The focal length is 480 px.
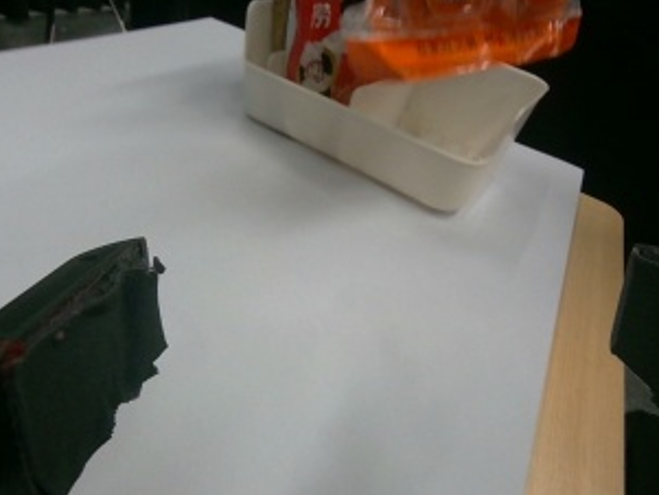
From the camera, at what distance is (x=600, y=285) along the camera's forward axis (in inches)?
15.01

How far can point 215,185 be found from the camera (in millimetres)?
332

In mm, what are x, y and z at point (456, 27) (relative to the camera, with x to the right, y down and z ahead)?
(77, -133, 283)

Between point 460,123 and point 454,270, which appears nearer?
point 454,270

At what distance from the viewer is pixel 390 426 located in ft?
0.705

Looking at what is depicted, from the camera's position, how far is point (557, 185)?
0.464 m

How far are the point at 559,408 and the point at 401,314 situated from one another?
106 millimetres

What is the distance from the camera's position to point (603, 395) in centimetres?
28.8

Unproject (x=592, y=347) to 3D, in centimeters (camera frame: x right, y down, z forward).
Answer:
(18.0, 6.8, 32.1)

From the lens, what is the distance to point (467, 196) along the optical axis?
0.357 m

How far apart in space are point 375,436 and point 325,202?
0.593 feet

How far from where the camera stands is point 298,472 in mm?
189

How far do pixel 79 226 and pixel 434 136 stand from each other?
32.7 centimetres

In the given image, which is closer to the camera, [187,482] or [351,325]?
[187,482]

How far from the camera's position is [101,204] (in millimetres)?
288

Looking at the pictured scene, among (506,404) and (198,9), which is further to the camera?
(198,9)

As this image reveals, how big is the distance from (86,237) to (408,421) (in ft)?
0.643

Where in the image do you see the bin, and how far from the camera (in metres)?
(390, 163), 0.361 metres
